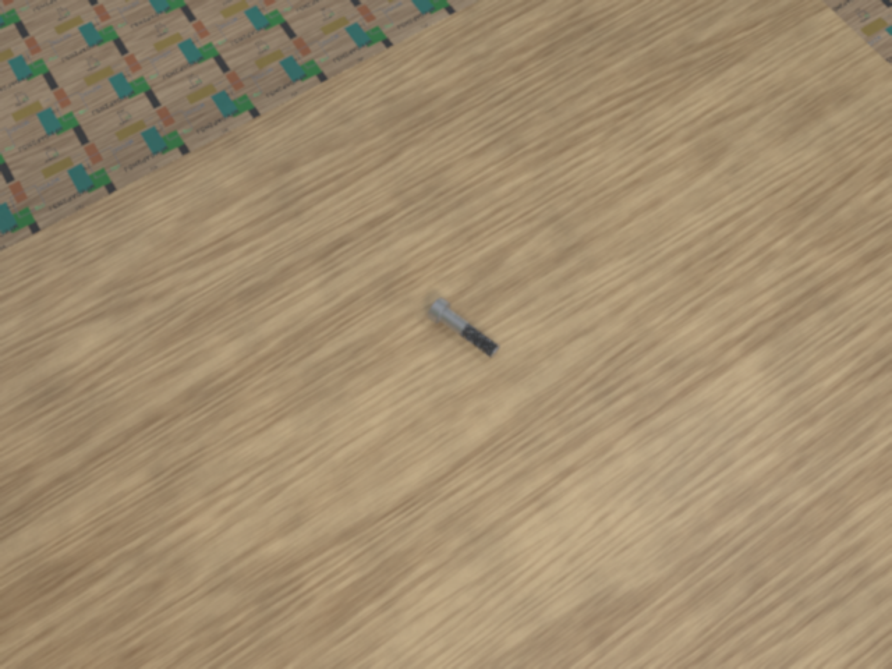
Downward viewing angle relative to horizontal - 71°
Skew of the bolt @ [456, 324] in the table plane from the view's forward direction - 51°
